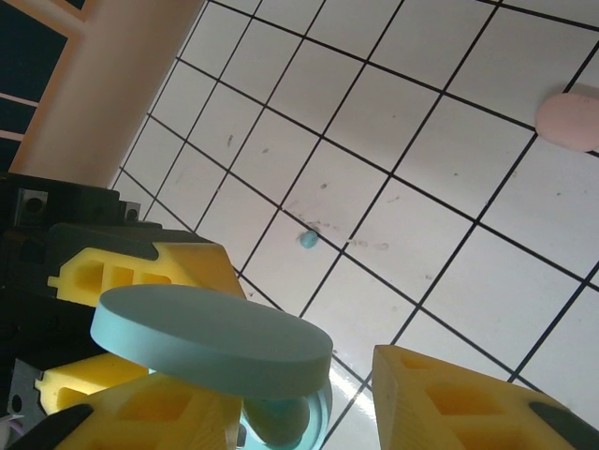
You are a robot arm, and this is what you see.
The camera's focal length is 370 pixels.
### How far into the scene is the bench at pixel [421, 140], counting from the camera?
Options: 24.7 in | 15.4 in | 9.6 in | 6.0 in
15.4 in

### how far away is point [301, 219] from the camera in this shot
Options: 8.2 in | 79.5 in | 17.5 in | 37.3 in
17.5 in

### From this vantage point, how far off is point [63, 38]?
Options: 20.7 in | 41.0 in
20.7 in

